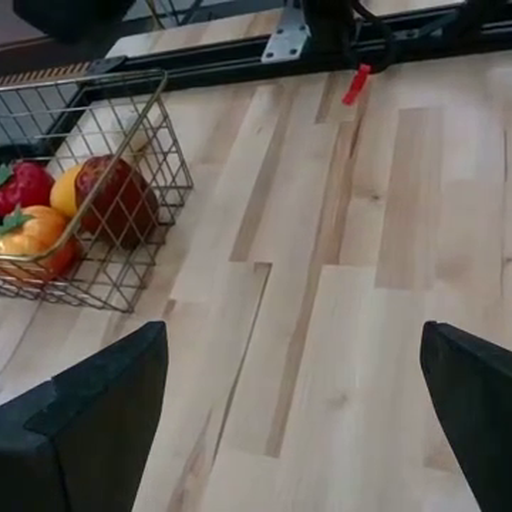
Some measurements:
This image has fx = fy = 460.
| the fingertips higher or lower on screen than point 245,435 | higher |
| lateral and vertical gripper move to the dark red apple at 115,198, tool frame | 133 millimeters left; 32 millimeters down |
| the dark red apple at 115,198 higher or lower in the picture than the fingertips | higher |
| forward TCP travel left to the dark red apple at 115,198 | 303 millimeters |
